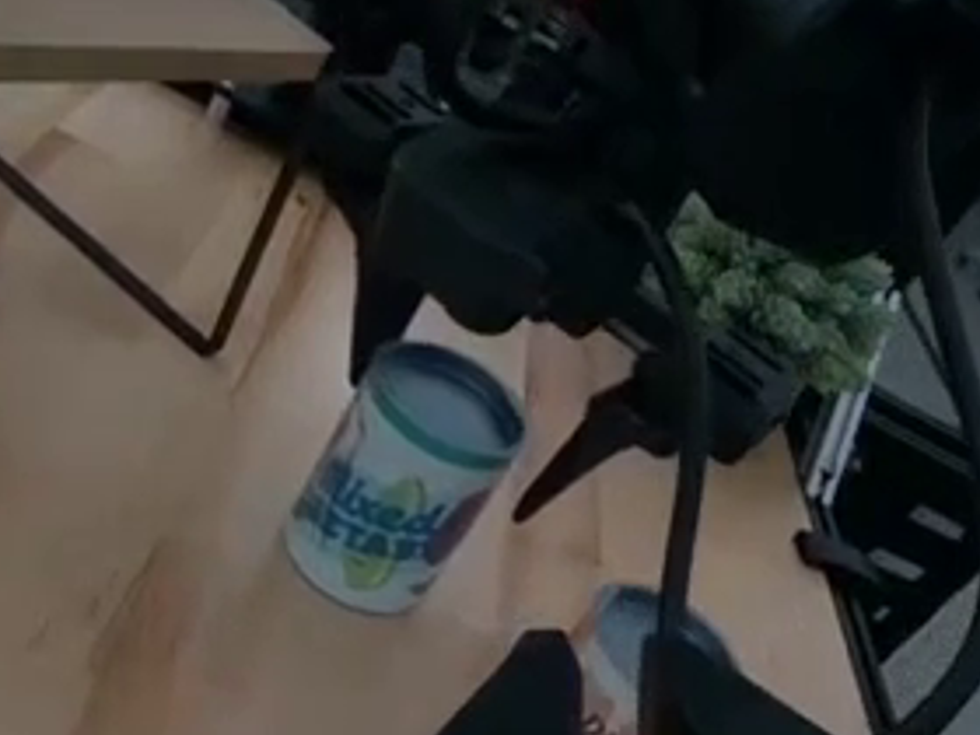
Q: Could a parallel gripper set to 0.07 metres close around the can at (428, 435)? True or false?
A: True.
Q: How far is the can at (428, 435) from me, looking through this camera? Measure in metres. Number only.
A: 0.387
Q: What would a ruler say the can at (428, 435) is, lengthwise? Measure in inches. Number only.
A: 4.0
